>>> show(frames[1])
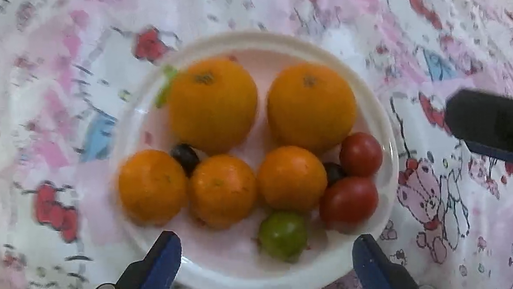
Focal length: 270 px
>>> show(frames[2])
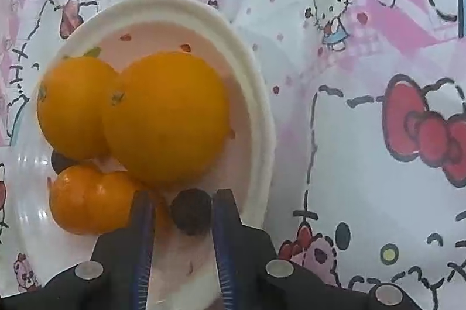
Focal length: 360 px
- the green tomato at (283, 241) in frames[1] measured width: 3 centimetres
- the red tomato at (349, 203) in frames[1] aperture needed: 4 centimetres
